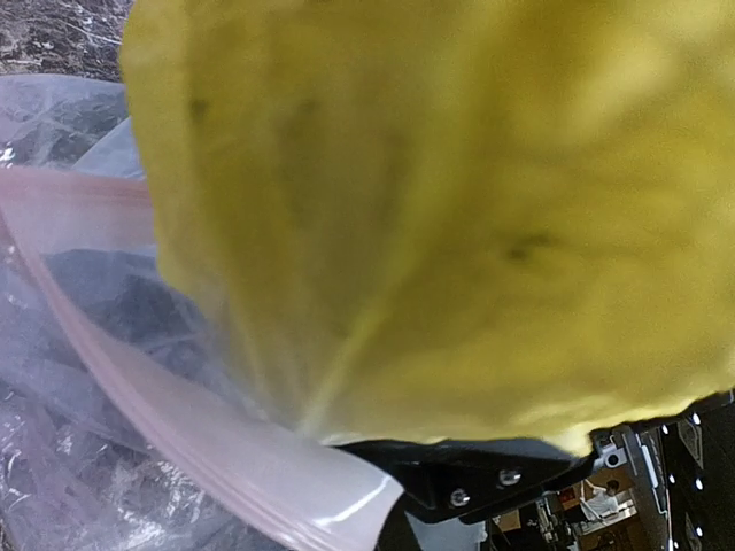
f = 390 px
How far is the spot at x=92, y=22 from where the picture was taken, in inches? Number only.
13.8
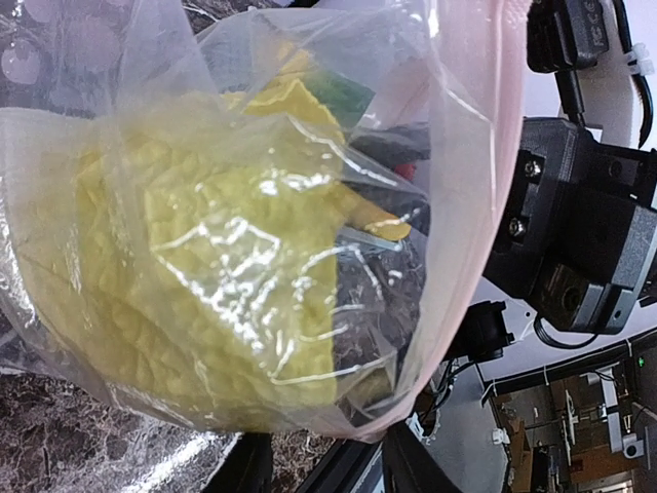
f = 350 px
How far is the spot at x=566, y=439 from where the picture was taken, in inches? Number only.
119.5
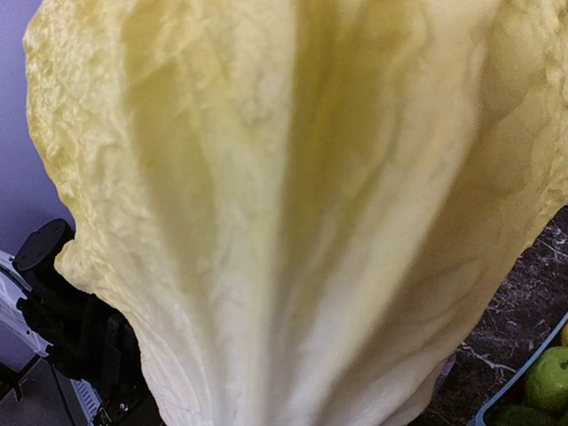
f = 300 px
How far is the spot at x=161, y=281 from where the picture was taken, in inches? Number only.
2.0
